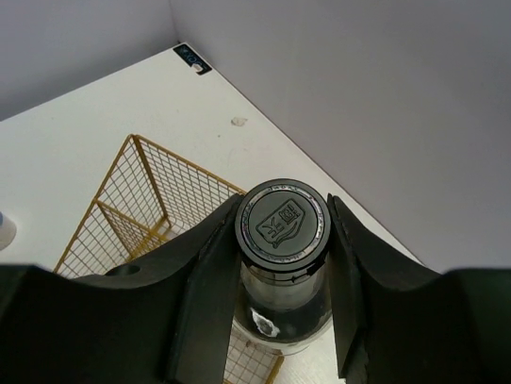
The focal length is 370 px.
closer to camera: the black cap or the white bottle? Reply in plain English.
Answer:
The black cap, I think.
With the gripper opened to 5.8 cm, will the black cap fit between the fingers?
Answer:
Yes
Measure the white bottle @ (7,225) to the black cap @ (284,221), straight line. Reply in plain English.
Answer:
The distance is about 61.7 cm.
